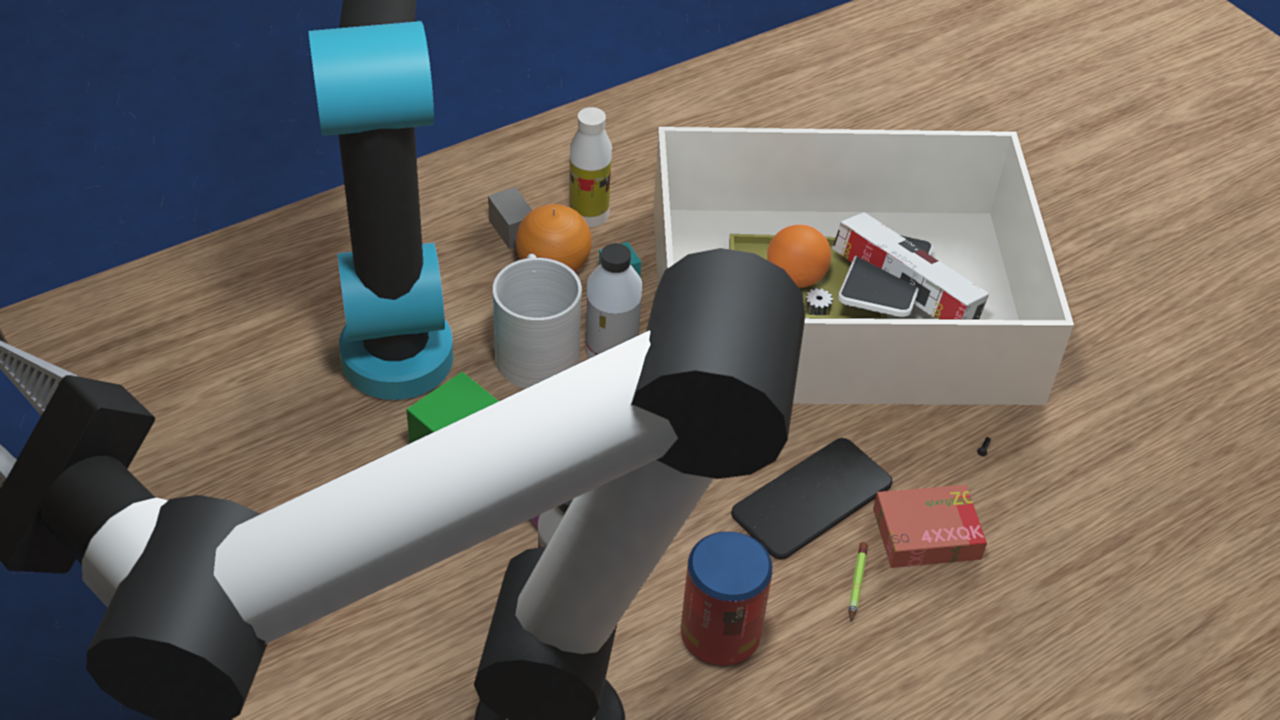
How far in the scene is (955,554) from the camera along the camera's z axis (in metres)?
1.531

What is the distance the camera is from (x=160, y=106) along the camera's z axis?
301.7 cm

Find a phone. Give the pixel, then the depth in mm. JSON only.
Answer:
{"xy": [811, 498], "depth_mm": 1576}

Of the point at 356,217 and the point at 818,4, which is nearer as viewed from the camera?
the point at 356,217

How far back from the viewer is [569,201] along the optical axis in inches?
72.23

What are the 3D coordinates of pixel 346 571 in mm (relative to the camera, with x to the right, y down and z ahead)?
(-178, 128, 976)

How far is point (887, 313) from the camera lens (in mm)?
1692

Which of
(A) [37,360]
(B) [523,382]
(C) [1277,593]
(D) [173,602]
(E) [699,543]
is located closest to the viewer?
(D) [173,602]

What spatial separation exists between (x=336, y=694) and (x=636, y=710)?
0.264 meters

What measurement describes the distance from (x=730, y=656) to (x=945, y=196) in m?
0.677

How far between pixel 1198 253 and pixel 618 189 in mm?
674

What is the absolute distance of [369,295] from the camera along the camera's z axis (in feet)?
5.137

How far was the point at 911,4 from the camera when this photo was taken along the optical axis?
2169 millimetres

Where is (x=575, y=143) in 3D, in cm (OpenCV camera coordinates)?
(-7.1, -23.8, 176.9)

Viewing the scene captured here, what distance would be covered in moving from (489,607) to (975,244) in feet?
2.397

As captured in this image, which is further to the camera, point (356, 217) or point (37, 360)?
point (356, 217)

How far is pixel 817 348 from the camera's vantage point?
5.281 ft

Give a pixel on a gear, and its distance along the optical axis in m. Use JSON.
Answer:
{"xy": [818, 302], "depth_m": 1.739}

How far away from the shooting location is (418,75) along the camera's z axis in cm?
135.5
